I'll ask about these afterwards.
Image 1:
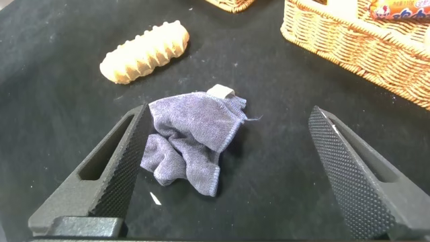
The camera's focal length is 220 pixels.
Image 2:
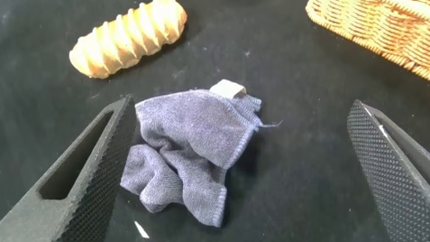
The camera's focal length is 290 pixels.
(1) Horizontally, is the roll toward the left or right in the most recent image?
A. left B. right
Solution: A
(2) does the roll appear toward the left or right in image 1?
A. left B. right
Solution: A
